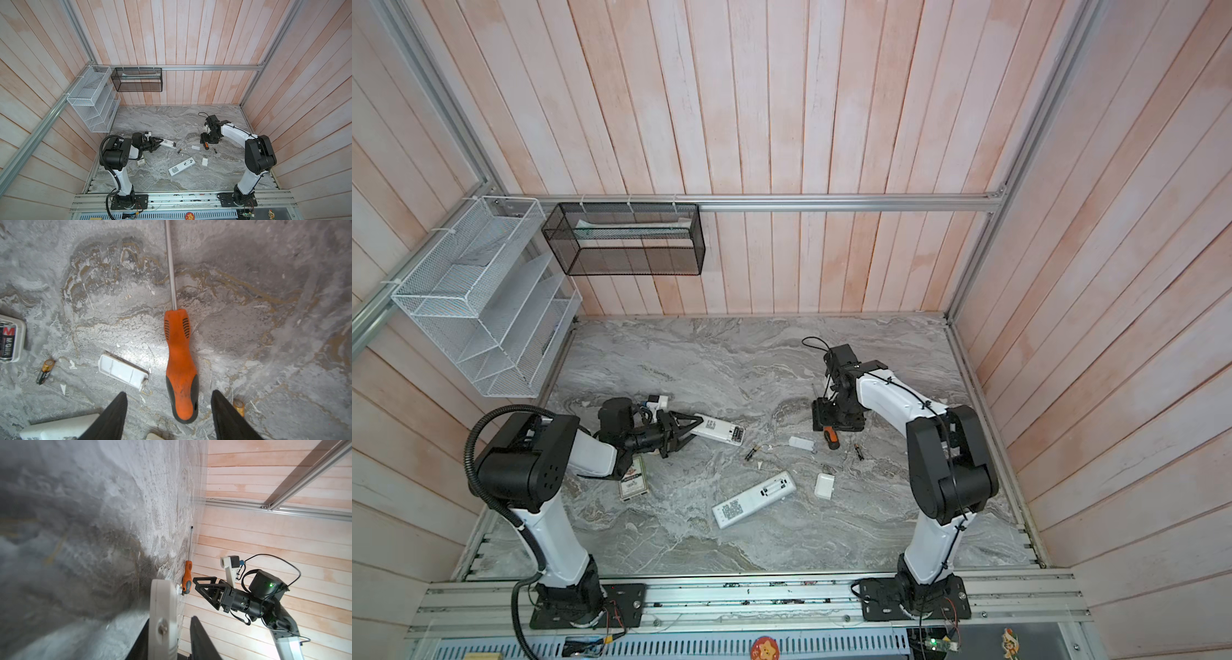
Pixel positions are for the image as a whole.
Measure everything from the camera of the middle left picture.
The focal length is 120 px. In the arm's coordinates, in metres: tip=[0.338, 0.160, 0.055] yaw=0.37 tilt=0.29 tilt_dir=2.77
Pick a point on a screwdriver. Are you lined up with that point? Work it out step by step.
Screwdriver: at (180, 365)
Where the gripper would land: (170, 385)
Error right in the image ≈ 0.008 m
Error up in the image ≈ 0.017 m
Image right, in the arm's axes = (cos(yaw), sin(yaw)) = (cos(0.37), sin(0.37)) = (0.932, 0.362)
Image up, in the arm's axes = (-sin(yaw), cos(yaw)) = (-0.362, 0.932)
Move = error right × image right + error up × image up = 0.008 × (0.932, 0.362) + 0.017 × (-0.362, 0.932) = (0.001, 0.019) m
New position = tip + move = (0.338, 0.160) + (0.001, 0.019) = (0.339, 0.179) m
Distance to move = √(0.001² + 0.019²) = 0.019 m
Lined up (within 0.02 m)? 0.019 < 0.02, so yes
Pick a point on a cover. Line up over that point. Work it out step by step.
Cover: at (122, 372)
Where the gripper would land: (170, 385)
Error right in the image ≈ -0.062 m
Error up in the image ≈ -0.013 m, after correcting for the viewing angle (in raw pixels, the point is above the landing spot)
Image right, in the arm's axes = (cos(yaw), sin(yaw)) = (cos(0.37), sin(0.37)) = (0.932, 0.362)
Image up, in the arm's axes = (-sin(yaw), cos(yaw)) = (-0.362, 0.932)
Move = error right × image right + error up × image up = -0.062 × (0.932, 0.362) + (-0.013) × (-0.362, 0.932) = (-0.053, -0.035) m
New position = tip + move = (0.338, 0.160) + (-0.053, -0.035) = (0.285, 0.125) m
Distance to move = √((-0.053)² + (-0.035)²) = 0.064 m
Lined up already (within 0.02 m)? 0.064 ≥ 0.02, so no
